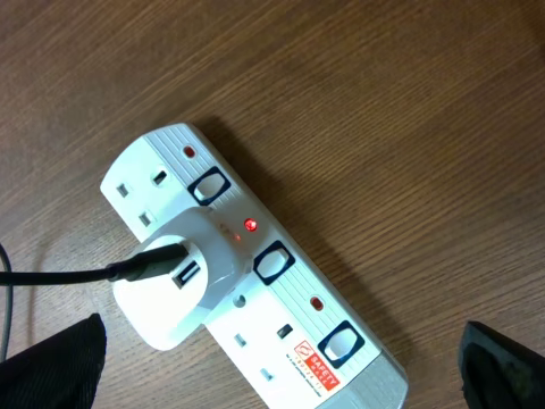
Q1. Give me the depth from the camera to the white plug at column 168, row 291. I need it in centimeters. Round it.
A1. 17 cm.

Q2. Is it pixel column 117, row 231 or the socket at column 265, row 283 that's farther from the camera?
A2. Pixel column 117, row 231.

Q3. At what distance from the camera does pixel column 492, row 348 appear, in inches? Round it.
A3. 3 in.

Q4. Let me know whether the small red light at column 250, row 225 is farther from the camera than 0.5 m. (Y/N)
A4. N.

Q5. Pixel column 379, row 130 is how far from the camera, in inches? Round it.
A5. 8 in.

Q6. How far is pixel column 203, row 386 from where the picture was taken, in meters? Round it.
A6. 0.23 m.

